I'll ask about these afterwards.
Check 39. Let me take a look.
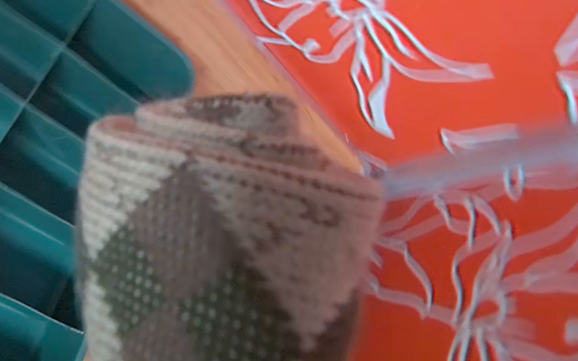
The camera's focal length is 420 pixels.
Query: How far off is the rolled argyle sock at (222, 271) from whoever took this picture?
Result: It's roughly 5.4 cm from the lens.
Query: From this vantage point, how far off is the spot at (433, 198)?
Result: 68.5 cm or so.
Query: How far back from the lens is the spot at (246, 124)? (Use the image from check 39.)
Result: 6.1 cm or so.
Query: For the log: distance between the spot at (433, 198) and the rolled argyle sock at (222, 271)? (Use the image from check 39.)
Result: I'd say 66.6 cm.
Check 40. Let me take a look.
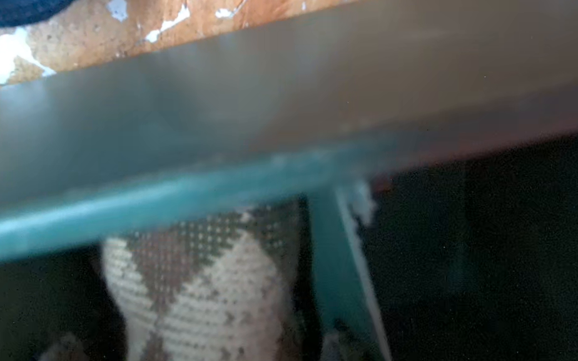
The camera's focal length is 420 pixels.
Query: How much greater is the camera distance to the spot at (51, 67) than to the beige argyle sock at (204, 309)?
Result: Something like 2.3 cm.
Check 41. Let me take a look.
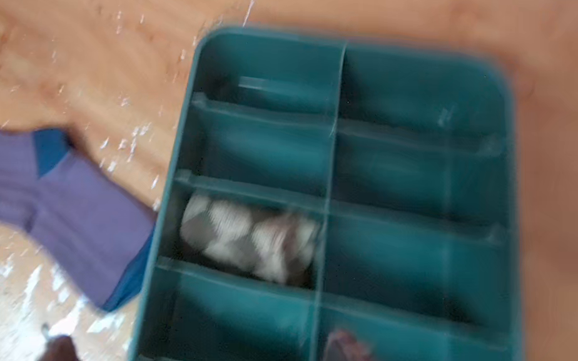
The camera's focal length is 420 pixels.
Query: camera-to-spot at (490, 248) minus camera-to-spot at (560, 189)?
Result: Close to -7.5 cm.
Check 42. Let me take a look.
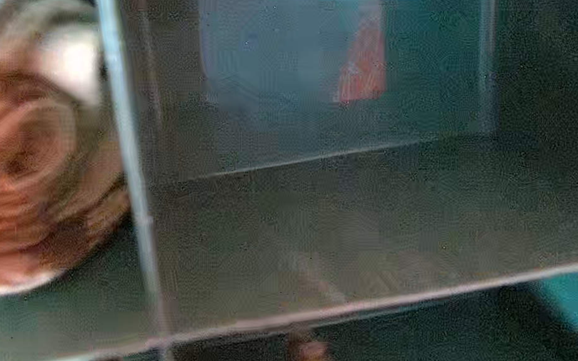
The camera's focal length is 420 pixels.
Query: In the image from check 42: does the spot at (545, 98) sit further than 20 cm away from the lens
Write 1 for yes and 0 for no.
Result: 0
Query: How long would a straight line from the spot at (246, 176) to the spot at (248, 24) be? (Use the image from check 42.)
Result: I get 4.5 cm.
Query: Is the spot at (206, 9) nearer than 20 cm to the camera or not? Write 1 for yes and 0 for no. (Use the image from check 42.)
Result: 1
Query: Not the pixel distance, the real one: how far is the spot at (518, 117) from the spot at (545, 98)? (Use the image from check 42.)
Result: It's about 1.2 cm.
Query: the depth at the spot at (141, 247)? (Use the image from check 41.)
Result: Roughly 36.2 cm.
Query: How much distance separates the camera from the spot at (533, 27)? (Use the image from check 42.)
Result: About 13.1 cm from the camera.
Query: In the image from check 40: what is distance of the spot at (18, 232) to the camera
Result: Looks like 3.8 cm.
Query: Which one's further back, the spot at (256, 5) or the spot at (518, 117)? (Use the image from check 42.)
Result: The spot at (518, 117), it's more distant.
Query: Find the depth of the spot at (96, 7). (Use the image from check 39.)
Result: Somewhere near 35.1 cm.
